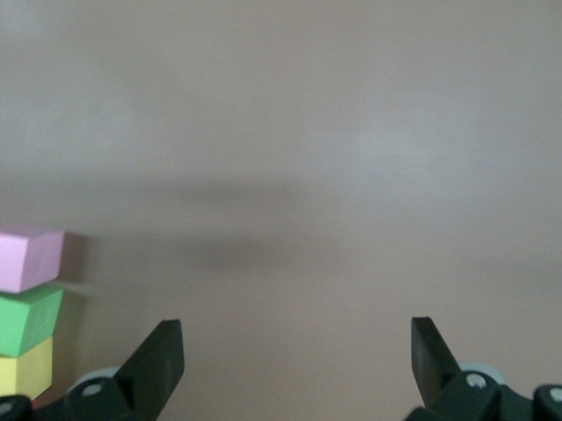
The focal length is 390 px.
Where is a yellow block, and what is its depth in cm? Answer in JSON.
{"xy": [25, 375], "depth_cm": 44.3}
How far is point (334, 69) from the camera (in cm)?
48.8
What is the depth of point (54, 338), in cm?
49.8
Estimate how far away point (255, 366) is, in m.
0.504
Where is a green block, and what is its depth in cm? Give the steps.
Location: (30, 310)
Opposite edges: (31, 288), (31, 348)
Apparent size = 348 - 288 = 60 px
True size ≈ 6.7 cm
Distance from the camera = focal length · true size / apparent size = 390 · 6.7 / 60 = 43.5 cm
